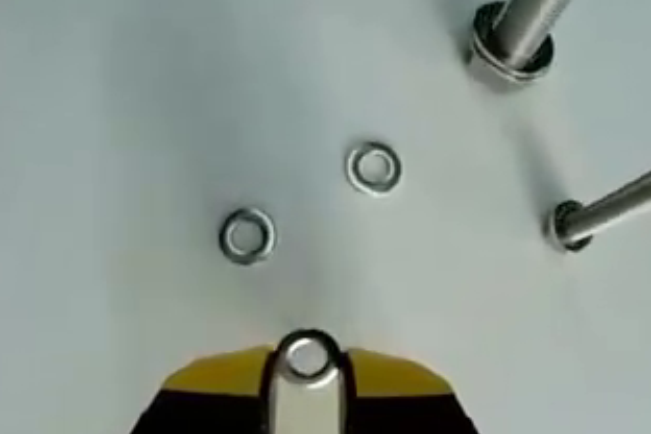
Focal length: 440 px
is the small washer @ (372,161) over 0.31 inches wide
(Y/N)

Y

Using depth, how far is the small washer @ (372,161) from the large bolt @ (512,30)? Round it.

3 inches

